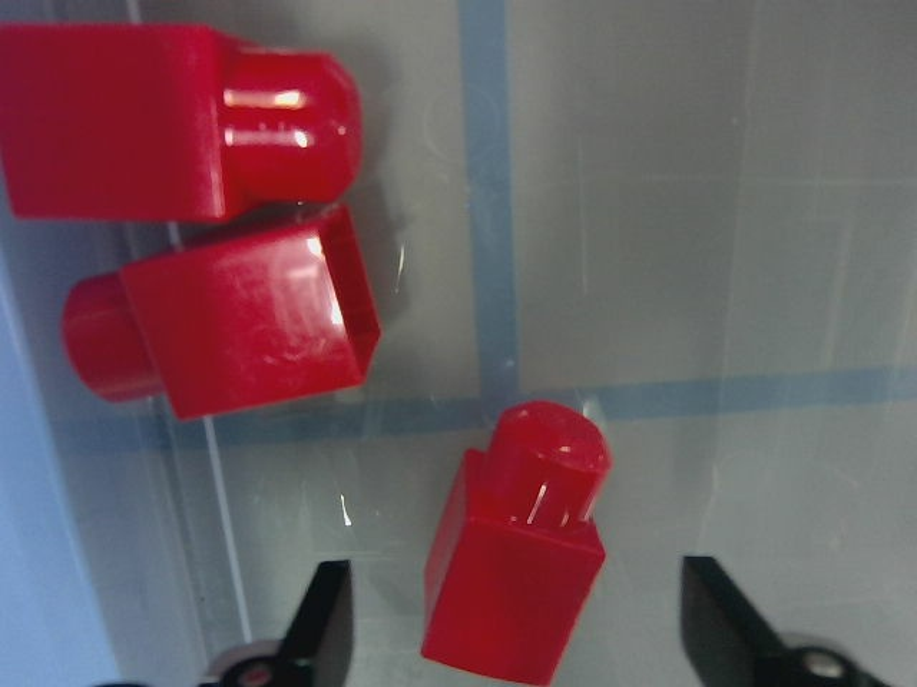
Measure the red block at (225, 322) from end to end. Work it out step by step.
Actual span ≈ 5.8 cm
Endpoints: (70, 357), (368, 290)
Apparent span = √((368 - 70)² + (357 - 290)²) = 305 px
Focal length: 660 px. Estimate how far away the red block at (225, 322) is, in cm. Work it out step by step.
Distance from the camera = focal length × actual span / apparent span = 660 × 5.8 / 305 = 12.6 cm
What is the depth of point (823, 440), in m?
0.176
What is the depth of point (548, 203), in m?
0.153
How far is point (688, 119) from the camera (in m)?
0.148
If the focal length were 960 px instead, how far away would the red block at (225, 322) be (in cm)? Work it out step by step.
Distance from the camera = focal length × actual span / apparent span = 960 × 5.8 / 305 = 18.3 cm
